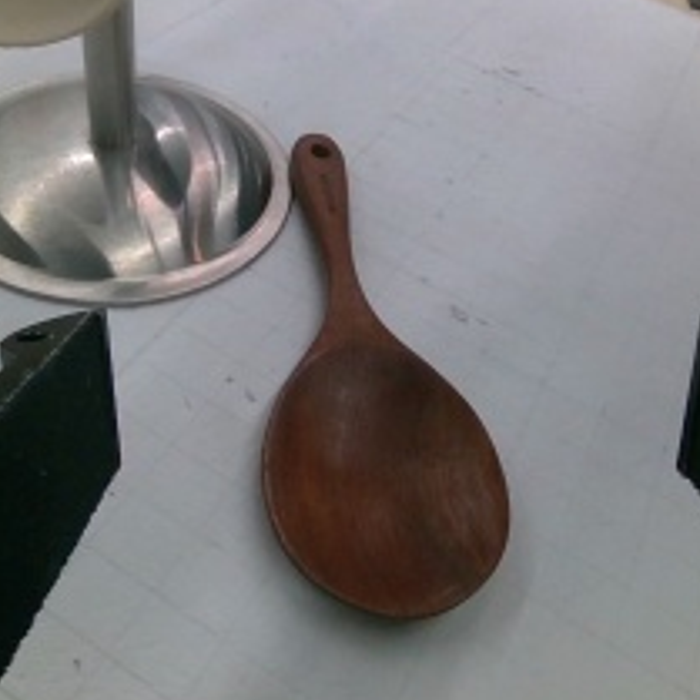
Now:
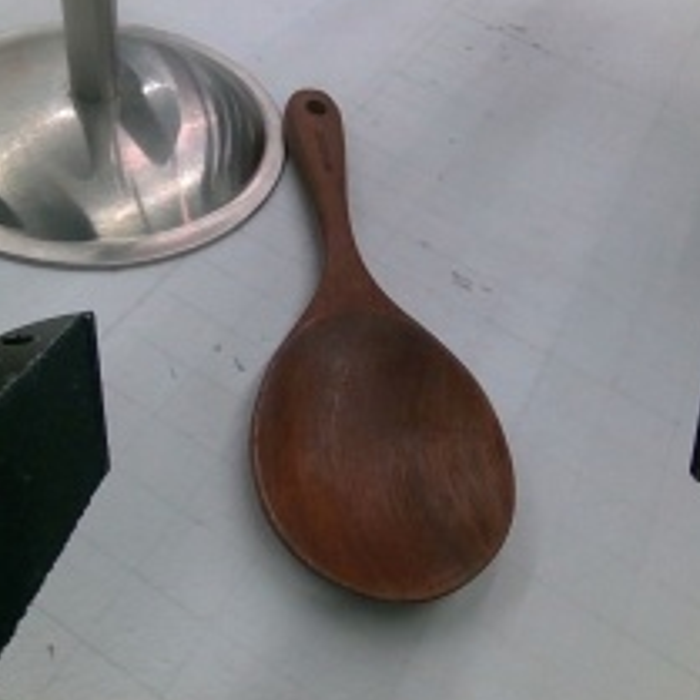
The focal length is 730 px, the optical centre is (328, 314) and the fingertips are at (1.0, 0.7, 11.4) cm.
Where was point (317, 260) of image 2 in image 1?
[322, 296]
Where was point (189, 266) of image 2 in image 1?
[202, 302]
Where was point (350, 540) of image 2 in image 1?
[355, 560]
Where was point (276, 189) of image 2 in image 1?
[283, 229]
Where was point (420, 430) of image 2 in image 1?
[420, 456]
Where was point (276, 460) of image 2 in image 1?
[285, 485]
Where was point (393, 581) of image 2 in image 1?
[395, 598]
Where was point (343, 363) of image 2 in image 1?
[348, 393]
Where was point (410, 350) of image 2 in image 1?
[411, 380]
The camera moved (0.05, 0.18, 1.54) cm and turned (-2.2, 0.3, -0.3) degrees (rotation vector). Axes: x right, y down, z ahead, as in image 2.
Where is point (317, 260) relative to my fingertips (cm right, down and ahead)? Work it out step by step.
Match in image 1: (322, 296)
Lens distortion: small
With the camera's turn undone = (322, 296) rotated by (2.2, -0.3, 0.3) degrees = (318, 268)
Parallax in y = 268 - 260 = 8 px, too small to triangulate
Depth ≈ 26.6 cm
Right of the camera = (x - centre x) · depth / focal length = (317 - 328) · 26.6 / 730 = -0.4 cm
Down from the camera = (y - centre y) · depth / focal length = (260 - 314) · 26.6 / 730 = -2.0 cm
From the fingertips = (right, down, depth) - fingertips = (-0.4, -2.0, 26.6) - (1.0, 0.7, 11.4) = (-1.4, -2.7, 15.2) cm
Between the fingers? no
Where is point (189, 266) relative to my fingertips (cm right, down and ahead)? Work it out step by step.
Match in image 1: (202, 302)
Lens distortion: small
With the camera's turn undone = (202, 302) rotated by (2.2, -0.3, 0.3) degrees = (198, 273)
Parallax in x = 198 - 189 = 9 px, too small to triangulate
Depth ≈ 25.3 cm
Right of the camera = (x - centre x) · depth / focal length = (189 - 328) · 25.3 / 730 = -4.8 cm
Down from the camera = (y - centre y) · depth / focal length = (266 - 314) · 25.3 / 730 = -1.7 cm
From the fingertips = (right, down, depth) - fingertips = (-4.8, -1.7, 25.3) - (1.0, 0.7, 11.4) = (-5.8, -2.4, 13.9) cm
Between the fingers? no
